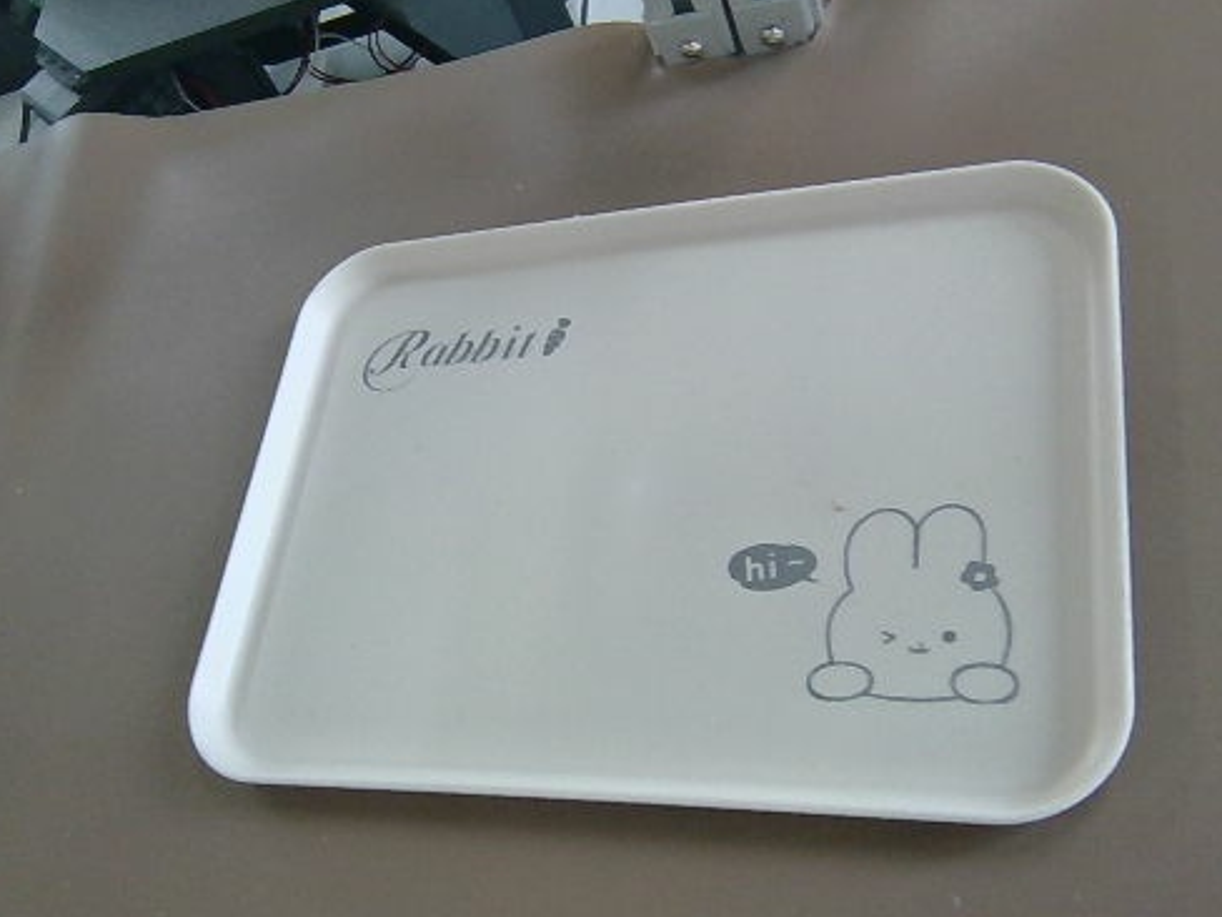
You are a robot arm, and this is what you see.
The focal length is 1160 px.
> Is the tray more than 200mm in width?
Yes.
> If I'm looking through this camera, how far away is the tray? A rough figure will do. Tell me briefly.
Somewhere near 386mm.
